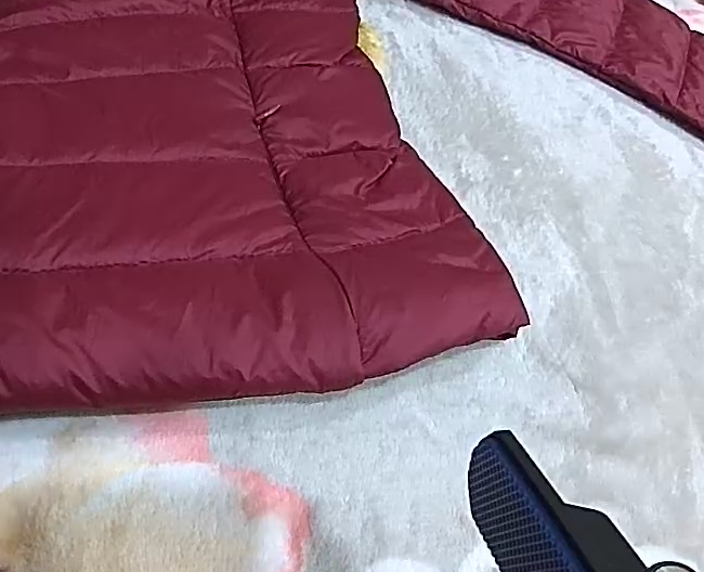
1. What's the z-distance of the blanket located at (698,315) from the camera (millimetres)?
468 mm
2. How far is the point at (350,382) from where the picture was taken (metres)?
0.343 m
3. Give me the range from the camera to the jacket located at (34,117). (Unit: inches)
15.1 in
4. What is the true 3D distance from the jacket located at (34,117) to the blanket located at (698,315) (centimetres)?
50.2 cm
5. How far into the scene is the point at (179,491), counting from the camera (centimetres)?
32.1 cm
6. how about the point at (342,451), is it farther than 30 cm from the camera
Yes
